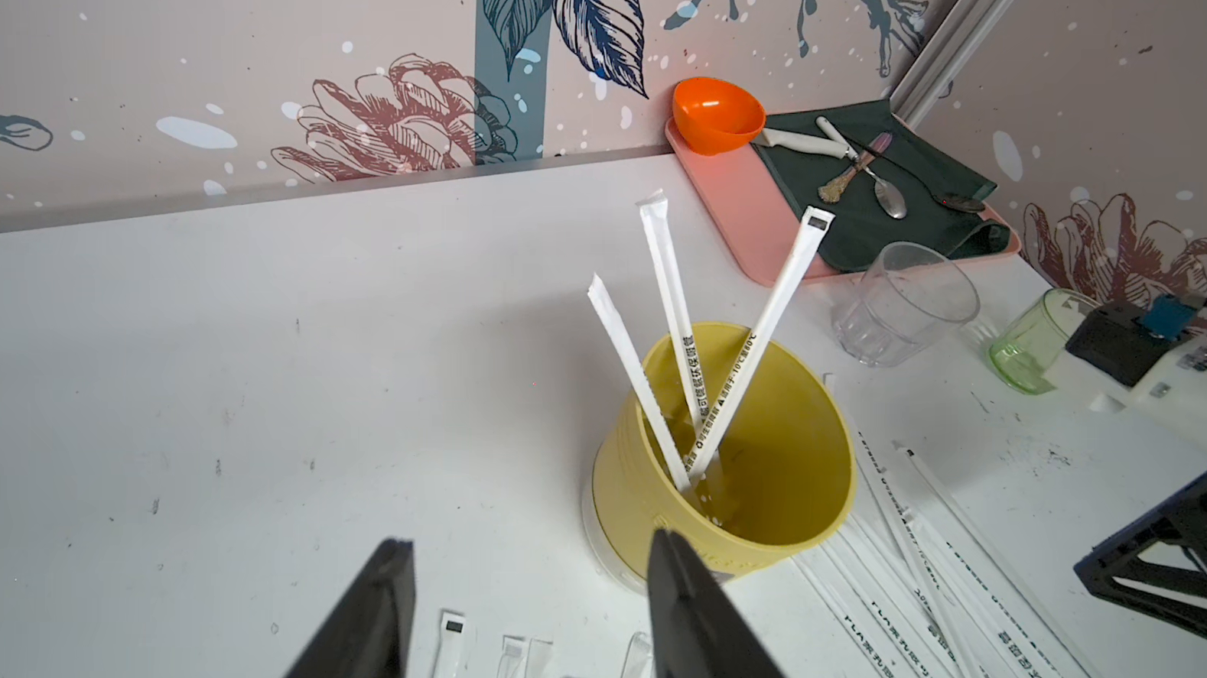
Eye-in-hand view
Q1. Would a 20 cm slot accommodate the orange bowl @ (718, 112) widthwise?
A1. Yes

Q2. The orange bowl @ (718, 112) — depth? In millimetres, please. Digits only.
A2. 664

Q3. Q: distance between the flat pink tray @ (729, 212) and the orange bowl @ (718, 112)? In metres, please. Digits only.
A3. 0.142

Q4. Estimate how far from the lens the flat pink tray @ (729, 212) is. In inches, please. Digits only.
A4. 23.6

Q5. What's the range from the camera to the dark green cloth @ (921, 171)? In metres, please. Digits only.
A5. 0.685

